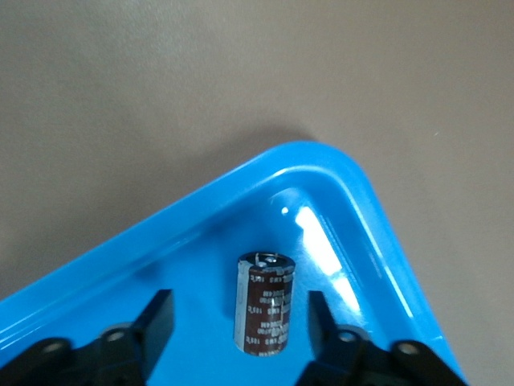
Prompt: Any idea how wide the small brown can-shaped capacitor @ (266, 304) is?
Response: Approximately 2.8 cm.

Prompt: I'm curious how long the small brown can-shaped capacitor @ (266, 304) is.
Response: Approximately 5.2 cm.

